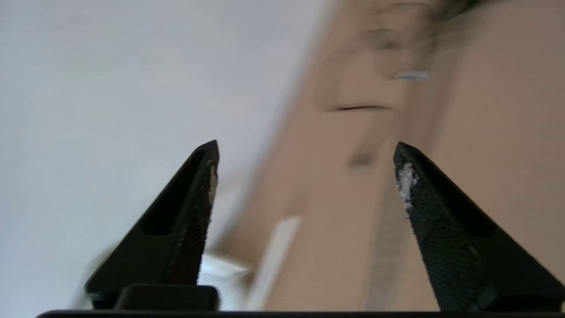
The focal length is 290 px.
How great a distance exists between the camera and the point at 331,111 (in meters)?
0.482

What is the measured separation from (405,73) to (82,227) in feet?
1.588

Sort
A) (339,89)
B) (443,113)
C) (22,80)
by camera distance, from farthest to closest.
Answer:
(339,89) > (443,113) > (22,80)

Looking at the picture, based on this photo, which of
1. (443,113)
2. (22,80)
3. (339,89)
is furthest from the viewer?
(339,89)

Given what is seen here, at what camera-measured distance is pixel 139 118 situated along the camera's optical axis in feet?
1.240

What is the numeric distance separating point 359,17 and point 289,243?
0.422 metres

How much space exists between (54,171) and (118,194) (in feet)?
0.244

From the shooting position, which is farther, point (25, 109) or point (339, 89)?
point (339, 89)

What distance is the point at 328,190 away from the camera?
425 millimetres

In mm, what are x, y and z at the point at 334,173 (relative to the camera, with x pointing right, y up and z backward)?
(77, -14, -430)

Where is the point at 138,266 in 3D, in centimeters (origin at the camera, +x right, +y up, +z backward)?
(-3.3, -2.3, -6.6)

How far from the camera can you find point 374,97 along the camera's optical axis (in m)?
0.438

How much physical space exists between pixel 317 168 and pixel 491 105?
236 millimetres

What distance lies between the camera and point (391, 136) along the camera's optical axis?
395 mm

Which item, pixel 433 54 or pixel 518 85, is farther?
pixel 433 54

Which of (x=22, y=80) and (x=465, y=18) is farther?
(x=465, y=18)

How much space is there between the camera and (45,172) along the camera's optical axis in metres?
0.326

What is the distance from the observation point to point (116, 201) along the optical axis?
379 mm

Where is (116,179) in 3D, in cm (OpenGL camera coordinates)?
(-21.7, -2.0, -37.4)

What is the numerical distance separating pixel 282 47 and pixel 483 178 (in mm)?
366

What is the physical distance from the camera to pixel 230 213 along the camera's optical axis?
1.634ft

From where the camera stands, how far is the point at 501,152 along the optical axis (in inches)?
12.09

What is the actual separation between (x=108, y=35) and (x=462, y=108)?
43.4cm
